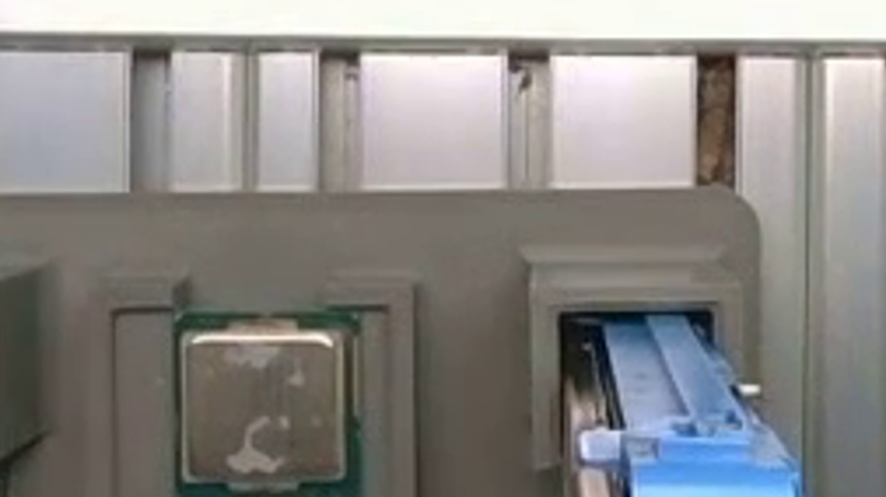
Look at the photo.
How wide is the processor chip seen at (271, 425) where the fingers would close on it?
Close to 3.4 cm.
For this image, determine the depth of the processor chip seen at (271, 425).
It's 27.0 cm away.
